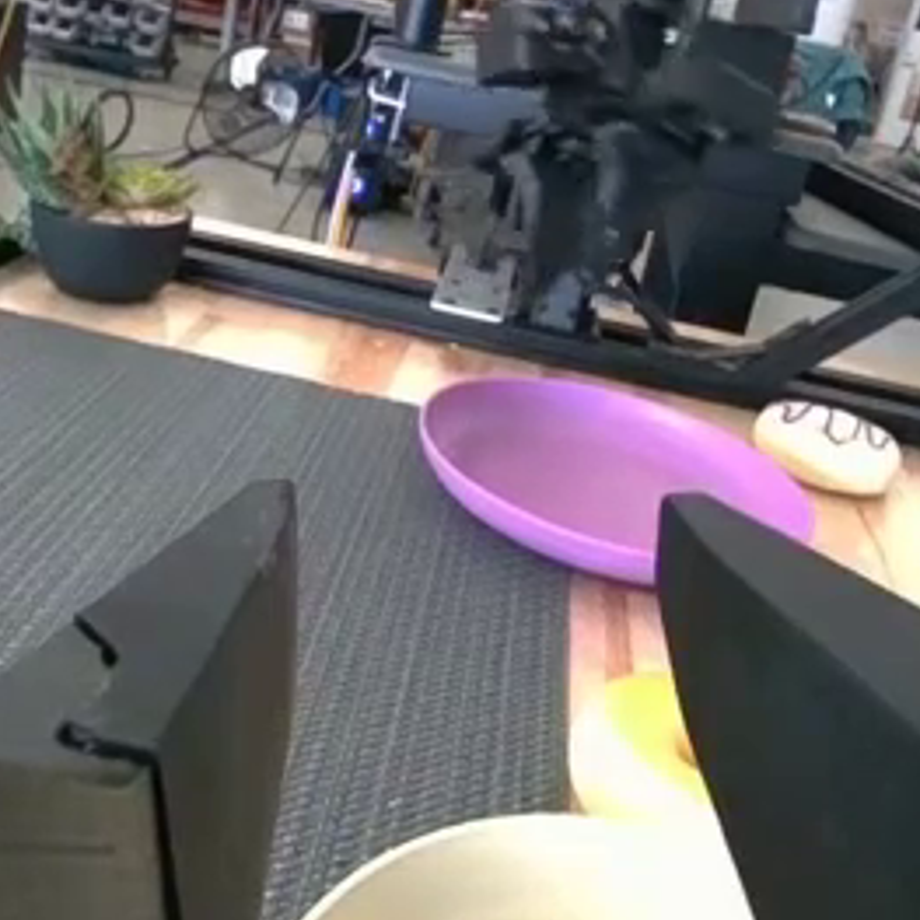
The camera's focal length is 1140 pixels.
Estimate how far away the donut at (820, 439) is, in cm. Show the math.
Real size: about 8.3 cm
Edge pixels: (758, 426), (894, 471)
Size in the image = sqrt((894 - 758)^2 + (471 - 426)^2) = 143 px
Distance = focal length * real size / size in the image = 1140 * 8.3 / 143 = 66.2 cm
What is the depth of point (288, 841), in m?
0.34
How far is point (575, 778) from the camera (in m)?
0.36
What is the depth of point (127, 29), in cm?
468.2
